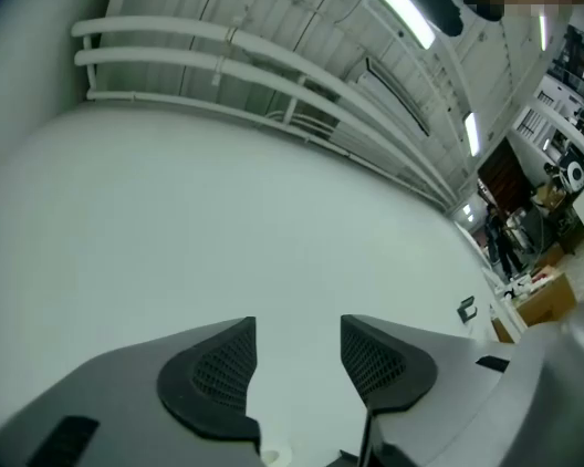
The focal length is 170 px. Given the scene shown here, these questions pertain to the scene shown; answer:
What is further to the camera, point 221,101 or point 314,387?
point 221,101

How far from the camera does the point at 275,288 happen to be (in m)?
0.354

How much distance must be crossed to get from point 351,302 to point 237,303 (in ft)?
0.966

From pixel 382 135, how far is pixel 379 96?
343mm

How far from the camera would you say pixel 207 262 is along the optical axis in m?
0.320

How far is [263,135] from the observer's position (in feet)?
3.203

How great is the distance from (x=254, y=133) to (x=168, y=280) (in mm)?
983

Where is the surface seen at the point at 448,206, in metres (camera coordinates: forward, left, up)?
(2.821, -3.384, 0.605)

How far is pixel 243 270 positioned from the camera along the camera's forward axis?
348mm

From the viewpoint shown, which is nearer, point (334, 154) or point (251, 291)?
point (251, 291)

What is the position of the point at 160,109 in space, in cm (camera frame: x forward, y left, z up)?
(68.1, 74.3, 71.0)

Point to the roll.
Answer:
[273, 456]

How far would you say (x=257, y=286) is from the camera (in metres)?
0.339

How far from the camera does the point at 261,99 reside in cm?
110.2

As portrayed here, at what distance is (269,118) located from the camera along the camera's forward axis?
3.104ft

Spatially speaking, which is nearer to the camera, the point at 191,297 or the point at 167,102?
the point at 191,297

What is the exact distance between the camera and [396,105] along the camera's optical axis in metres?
1.110

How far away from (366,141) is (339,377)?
5.452ft
